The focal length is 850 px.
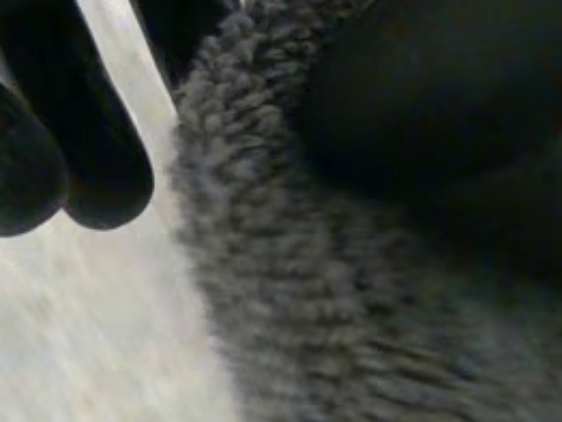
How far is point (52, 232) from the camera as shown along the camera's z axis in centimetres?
70.0

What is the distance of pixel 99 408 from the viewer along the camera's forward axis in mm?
679

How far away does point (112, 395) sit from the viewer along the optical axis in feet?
2.245

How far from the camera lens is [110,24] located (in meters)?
0.748

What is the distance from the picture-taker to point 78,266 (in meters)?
0.700

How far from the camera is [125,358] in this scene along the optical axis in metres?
0.694
